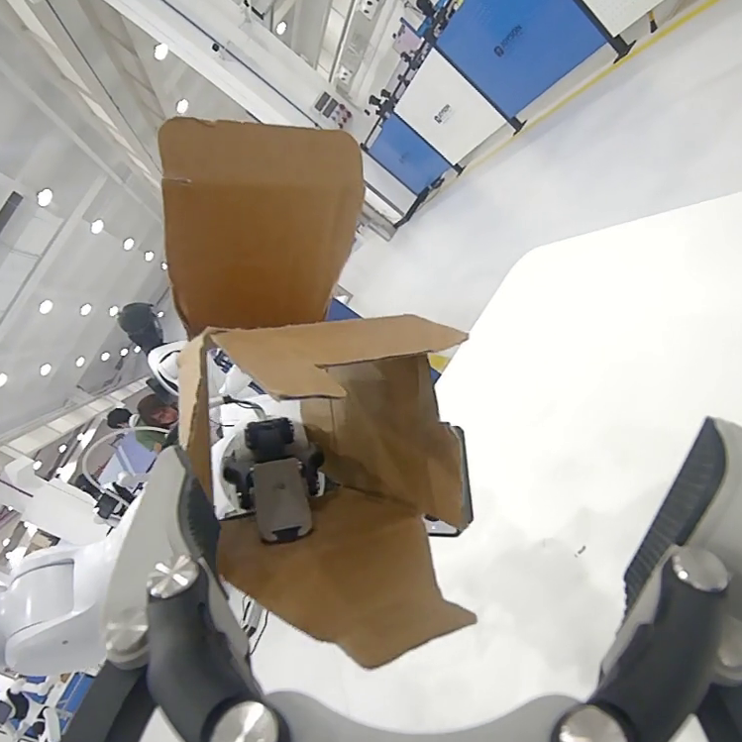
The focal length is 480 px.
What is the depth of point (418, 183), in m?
5.445
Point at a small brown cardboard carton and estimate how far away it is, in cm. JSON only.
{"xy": [277, 196], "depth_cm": 17.6}
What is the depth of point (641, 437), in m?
0.402
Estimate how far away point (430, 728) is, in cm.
40.3
